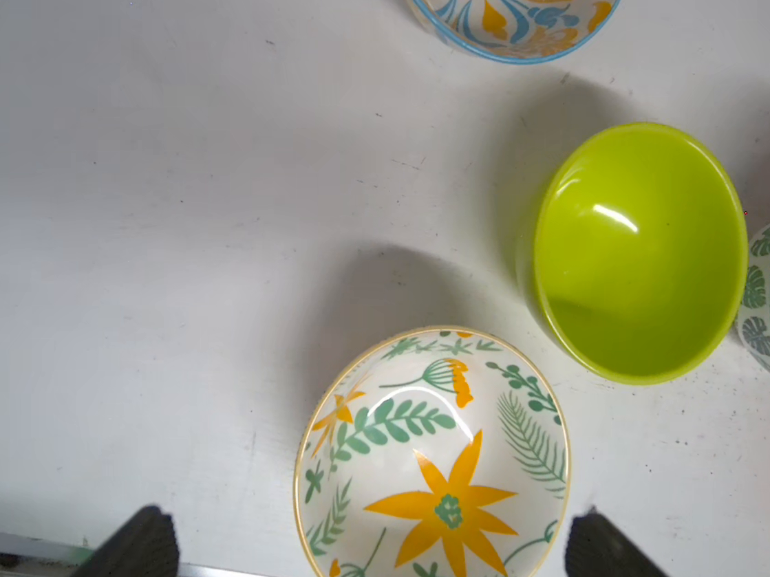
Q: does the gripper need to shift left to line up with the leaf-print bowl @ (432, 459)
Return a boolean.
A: false
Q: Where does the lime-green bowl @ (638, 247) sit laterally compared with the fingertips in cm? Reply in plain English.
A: It comes to 14.1 cm right.
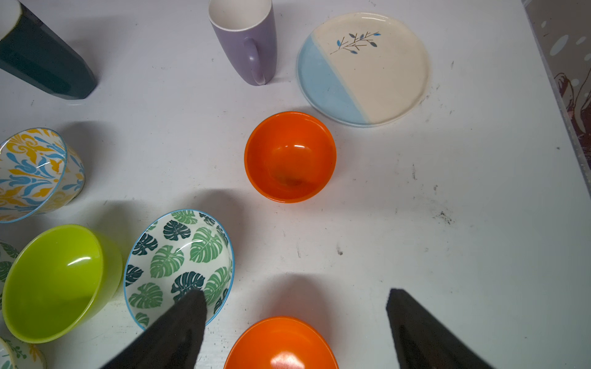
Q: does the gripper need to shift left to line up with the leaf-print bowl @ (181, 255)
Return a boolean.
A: true
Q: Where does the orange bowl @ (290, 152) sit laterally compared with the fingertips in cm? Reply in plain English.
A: It comes to 0.9 cm left.
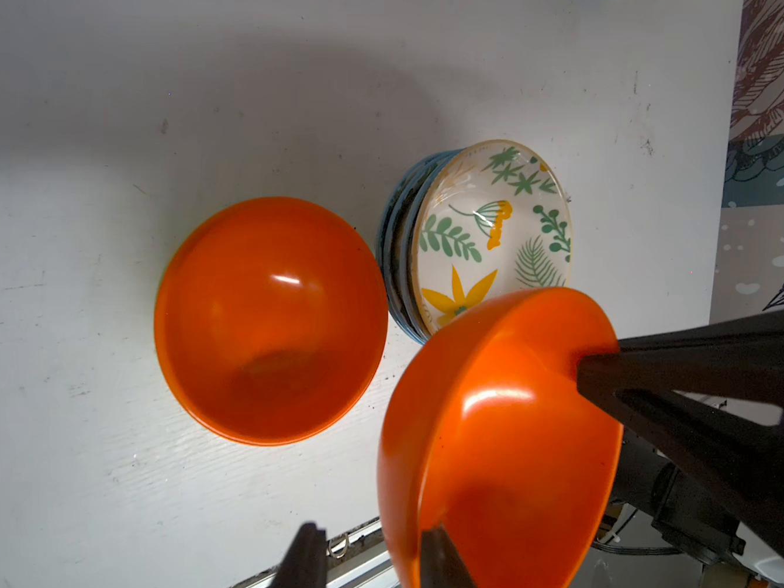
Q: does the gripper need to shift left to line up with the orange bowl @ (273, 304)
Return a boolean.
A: true
